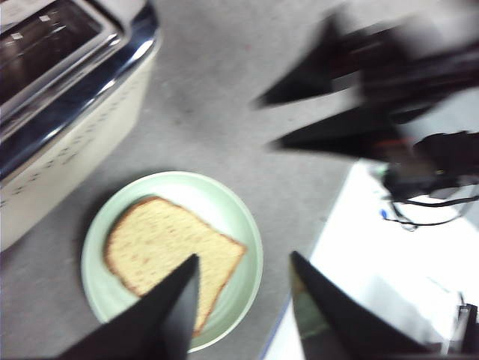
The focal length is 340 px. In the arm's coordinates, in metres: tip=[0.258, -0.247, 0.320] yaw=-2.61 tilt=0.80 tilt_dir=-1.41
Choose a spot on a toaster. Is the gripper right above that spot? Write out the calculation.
Toaster: at (59, 149)
Where the gripper would land: (154, 299)
Gap right in the picture ≈ -0.092 m
Gap up in the picture ≈ 0.094 m
Picture right, in the arm's axes = (cos(yaw), sin(yaw)) = (cos(-2.61), sin(-2.61)) = (-0.862, -0.507)
Picture up, in the arm's axes = (-sin(yaw), cos(yaw)) = (0.507, -0.862)
Move = gap right × picture right + gap up × picture up = -0.092 × (-0.862, -0.507) + 0.094 × (0.507, -0.862) = (0.127, -0.034) m
Target = tip + move = (0.258, -0.247) + (0.127, -0.034) = (0.385, -0.281) m
Length of the move = √(0.127² + (-0.034)²) = 0.131 m
Lined up (within 0.02 m)? 0.131 ≥ 0.02, so no
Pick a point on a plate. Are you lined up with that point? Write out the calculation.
Plate: at (224, 202)
Where the gripper would land: (154, 299)
Gap right in the picture ≈ 0.080 m
Gap up in the picture ≈ 0.121 m
Picture right, in the arm's axes = (cos(yaw), sin(yaw)) = (cos(-2.61), sin(-2.61)) = (-0.862, -0.507)
Picture up, in the arm's axes = (-sin(yaw), cos(yaw)) = (0.507, -0.862)
Move = gap right × picture right + gap up × picture up = 0.080 × (-0.862, -0.507) + 0.121 × (0.507, -0.862) = (-0.008, -0.145) m
Target = tip + move = (0.258, -0.247) + (-0.008, -0.145) = (0.250, -0.392) m
Length of the move = √((-0.008)² + (-0.145)²) = 0.145 m
Lined up (within 0.02 m)? 0.145 ≥ 0.02, so no
